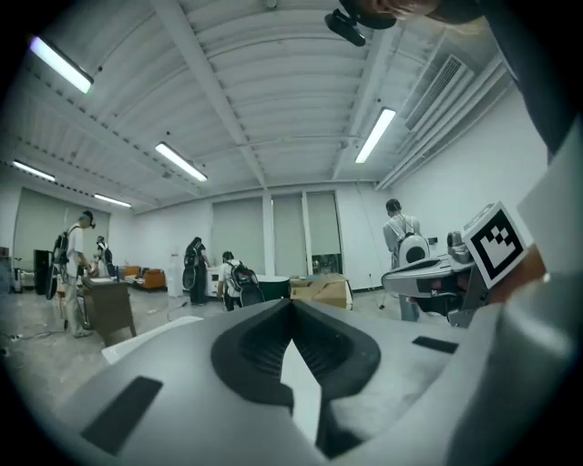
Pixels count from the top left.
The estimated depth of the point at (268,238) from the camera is 3.42m.
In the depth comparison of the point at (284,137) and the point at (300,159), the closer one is the point at (284,137).
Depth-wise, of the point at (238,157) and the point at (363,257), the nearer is the point at (238,157).
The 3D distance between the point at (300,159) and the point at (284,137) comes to 0.93m.
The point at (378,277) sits 3.09m from the camera.
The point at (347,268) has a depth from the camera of 3.20m.
